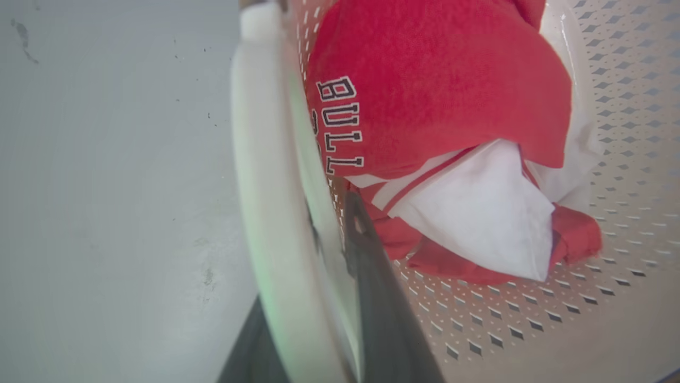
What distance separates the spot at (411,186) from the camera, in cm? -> 15.4
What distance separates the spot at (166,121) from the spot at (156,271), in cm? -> 16.1
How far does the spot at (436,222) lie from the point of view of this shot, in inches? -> 6.1
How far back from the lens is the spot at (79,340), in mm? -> 254
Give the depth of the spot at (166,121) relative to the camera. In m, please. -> 0.259
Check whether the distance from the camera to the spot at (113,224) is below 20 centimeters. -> No
